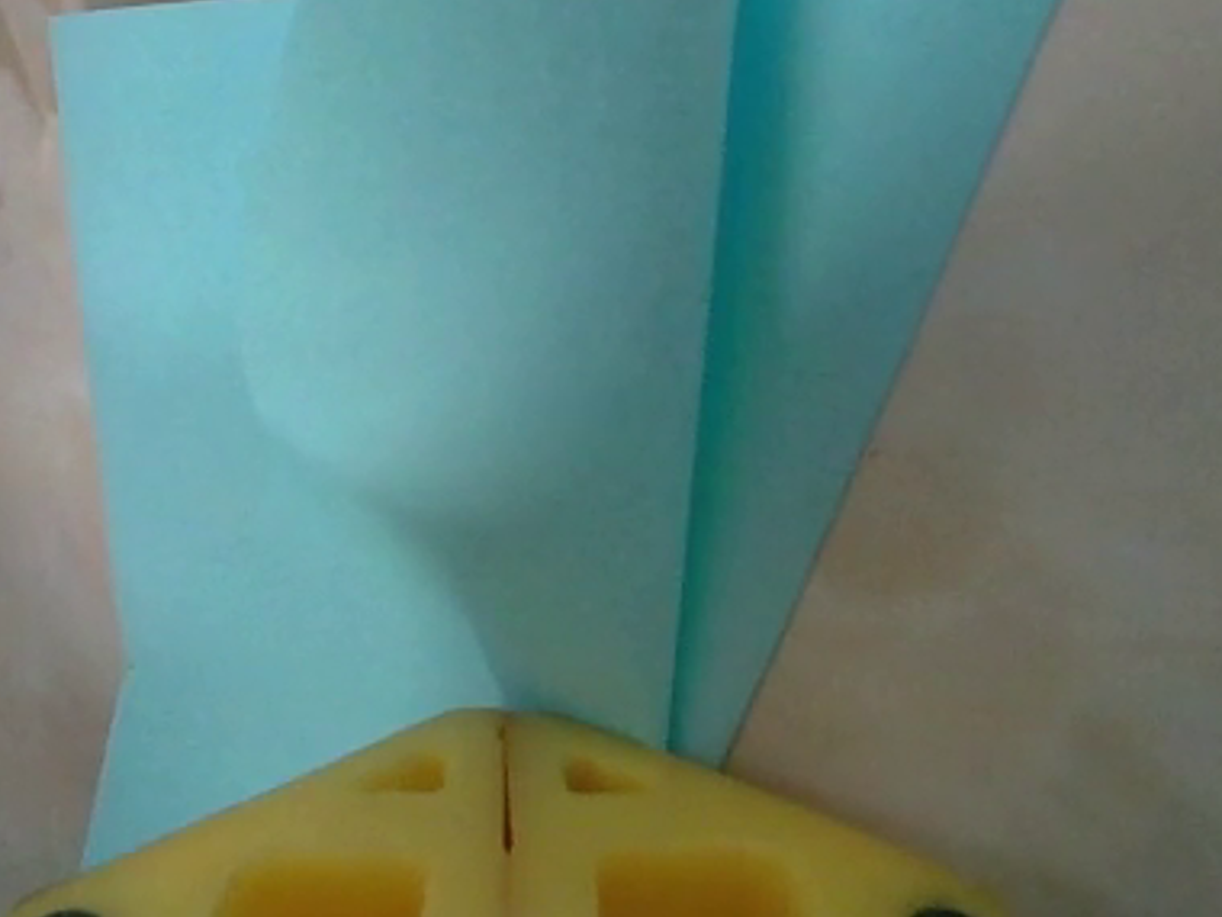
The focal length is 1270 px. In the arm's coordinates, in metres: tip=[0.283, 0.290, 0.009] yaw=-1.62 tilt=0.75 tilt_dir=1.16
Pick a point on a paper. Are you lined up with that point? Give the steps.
Paper: pixel (490, 368)
Where the gripper would land if lowered straight down: (517, 769)
Error right in the image ≈ 0.000 m
Error up in the image ≈ 0.031 m
Image right, in the arm's axes = (cos(yaw), sin(yaw)) = (cos(-1.62), sin(-1.62)) = (-0.049, -0.999)
Image up, in the arm's axes = (-sin(yaw), cos(yaw)) = (0.999, -0.049)
Move = error right * image right + error up * image up = 0.000 * (-0.049, -0.999) + 0.031 * (0.999, -0.049) = (0.031, -0.002) m
New position = tip + move = (0.283, 0.290) + (0.031, -0.002) = (0.314, 0.288) m
Length of the move = sqrt(0.031^2 + (-0.002)^2) = 0.031 m
Lined up (within 0.02 m)? 0.031 >= 0.02, so no
